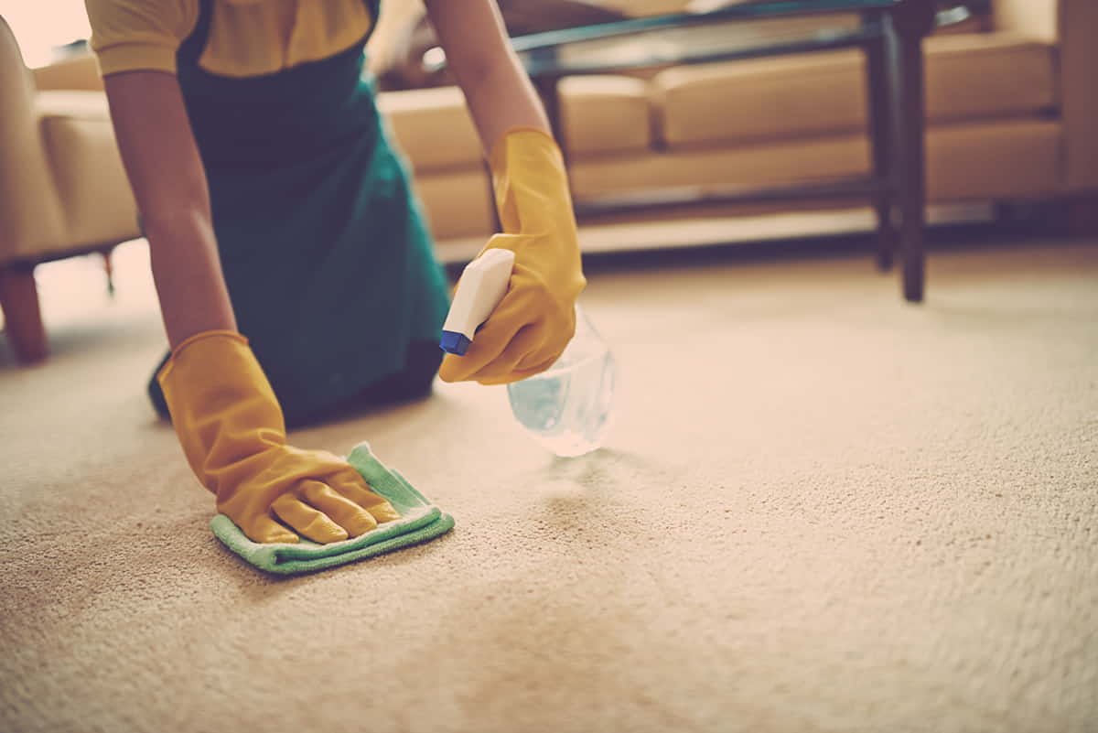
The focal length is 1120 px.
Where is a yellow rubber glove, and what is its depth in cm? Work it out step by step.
Position in the image: (534, 265)
Opposite edges: (512, 380), (543, 134)
Size in the image = √((543 − 512)² + (380 − 134)²) = 248 px
Real size ≈ 20.3 cm
Distance from the camera = focal length × real size / size in the image = 1120 × 20.3 / 248 = 91.7 cm
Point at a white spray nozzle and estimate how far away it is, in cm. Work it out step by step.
Position in the image: (476, 297)
Opposite edges: (446, 351), (503, 249)
Size in the image = √((503 − 446)² + (351 − 249)²) = 117 px
Real size ≈ 8.9 cm
Distance from the camera = focal length × real size / size in the image = 1120 × 8.9 / 117 = 85.2 cm
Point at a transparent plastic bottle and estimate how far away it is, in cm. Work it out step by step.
Position in the image: (569, 395)
Opposite edges: (548, 447), (595, 330)
Size in the image = √((595 − 548)² + (447 − 330)²) = 126 px
Real size ≈ 11.9 cm
Distance from the camera = focal length × real size / size in the image = 1120 × 11.9 / 126 = 105.8 cm
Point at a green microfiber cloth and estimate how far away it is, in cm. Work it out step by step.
Position in the image: (346, 550)
Opposite edges: (238, 555), (435, 506)
Size in the image = √((435 − 238)² + (555 − 506)²) = 203 px
Real size ≈ 16.1 cm
Distance from the camera = focal length × real size / size in the image = 1120 × 16.1 / 203 = 88.8 cm
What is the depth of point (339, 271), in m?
1.327
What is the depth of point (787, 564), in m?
0.802
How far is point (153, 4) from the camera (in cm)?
96.1
